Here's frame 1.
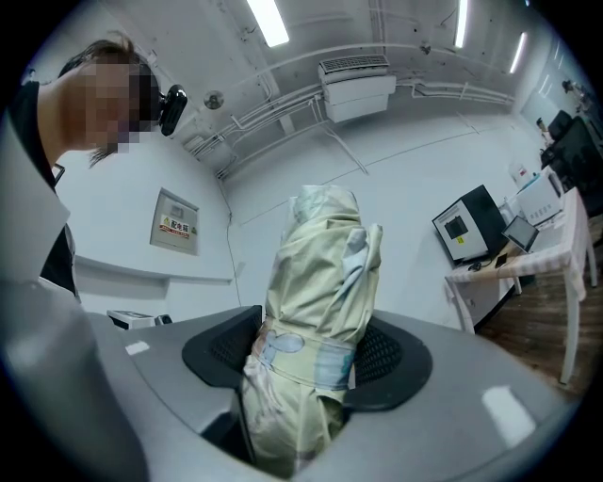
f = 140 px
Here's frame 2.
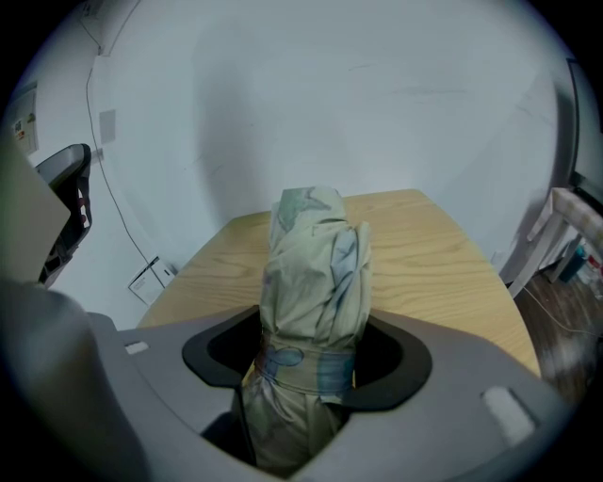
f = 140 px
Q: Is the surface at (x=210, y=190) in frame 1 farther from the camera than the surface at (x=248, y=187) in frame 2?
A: yes
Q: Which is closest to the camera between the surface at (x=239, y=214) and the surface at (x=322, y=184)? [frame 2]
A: the surface at (x=322, y=184)
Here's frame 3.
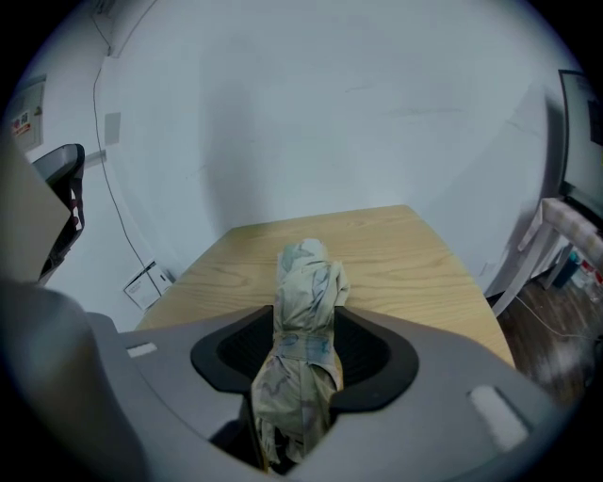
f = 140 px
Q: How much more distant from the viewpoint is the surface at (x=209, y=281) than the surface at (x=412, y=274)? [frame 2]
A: 0.3 ft
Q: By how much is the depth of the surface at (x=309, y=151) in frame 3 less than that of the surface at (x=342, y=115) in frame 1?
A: 3.8 ft
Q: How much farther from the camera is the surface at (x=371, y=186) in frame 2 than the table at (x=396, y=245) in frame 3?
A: 0.4 ft
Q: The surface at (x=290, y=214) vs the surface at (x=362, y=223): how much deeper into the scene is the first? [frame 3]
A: 0.4 ft
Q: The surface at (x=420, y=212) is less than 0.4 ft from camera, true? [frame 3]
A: no
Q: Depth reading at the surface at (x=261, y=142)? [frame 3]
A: 1.1 ft
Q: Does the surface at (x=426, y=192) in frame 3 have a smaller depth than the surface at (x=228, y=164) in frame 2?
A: yes
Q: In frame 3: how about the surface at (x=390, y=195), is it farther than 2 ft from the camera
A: no
